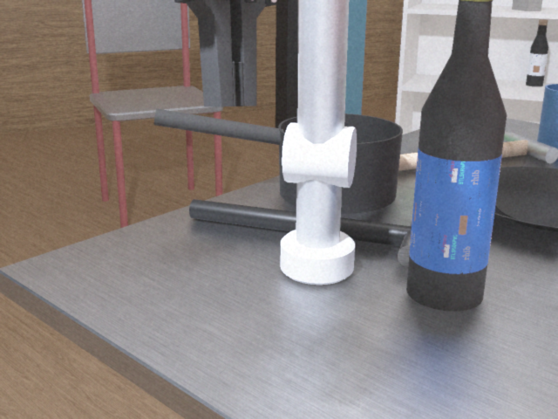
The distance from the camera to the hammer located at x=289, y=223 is 820 millimetres.
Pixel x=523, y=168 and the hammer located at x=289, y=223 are 407 millimetres apart.
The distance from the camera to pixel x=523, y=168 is 1011 millimetres.
